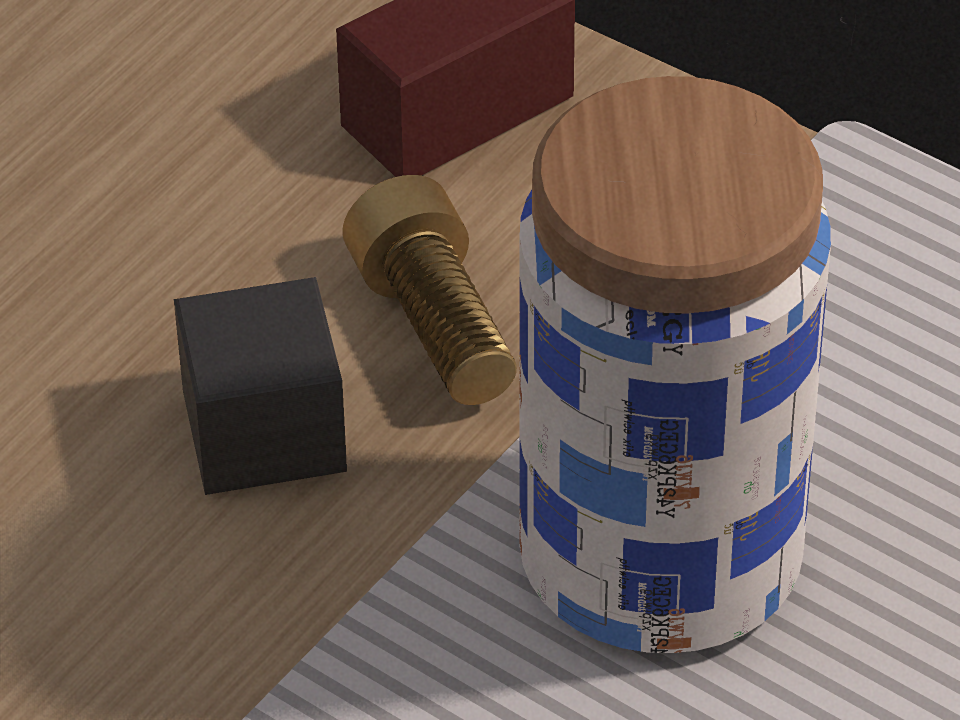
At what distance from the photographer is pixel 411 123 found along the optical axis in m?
1.006

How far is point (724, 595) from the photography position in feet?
2.902

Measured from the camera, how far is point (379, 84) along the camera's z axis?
3.292 feet

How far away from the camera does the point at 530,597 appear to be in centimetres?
91.7

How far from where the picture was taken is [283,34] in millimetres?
1066

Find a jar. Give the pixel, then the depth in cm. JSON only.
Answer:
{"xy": [669, 361], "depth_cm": 82.0}

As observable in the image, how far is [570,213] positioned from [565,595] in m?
0.122

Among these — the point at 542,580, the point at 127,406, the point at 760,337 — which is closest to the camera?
the point at 760,337

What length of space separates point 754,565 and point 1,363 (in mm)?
223

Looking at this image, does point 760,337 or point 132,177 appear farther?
point 132,177

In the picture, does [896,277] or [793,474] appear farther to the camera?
[896,277]

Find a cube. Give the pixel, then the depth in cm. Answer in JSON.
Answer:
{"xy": [261, 385], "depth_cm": 91.9}

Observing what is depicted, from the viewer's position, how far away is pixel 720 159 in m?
0.827

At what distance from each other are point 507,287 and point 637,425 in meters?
0.164

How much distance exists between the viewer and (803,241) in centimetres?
81.7

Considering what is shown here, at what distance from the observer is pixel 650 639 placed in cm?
89.3

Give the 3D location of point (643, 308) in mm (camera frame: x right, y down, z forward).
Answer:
(37, -12, 813)

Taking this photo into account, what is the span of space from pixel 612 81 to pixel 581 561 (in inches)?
8.43

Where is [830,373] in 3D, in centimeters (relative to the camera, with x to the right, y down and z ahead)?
(9.4, 0.4, 96.9)
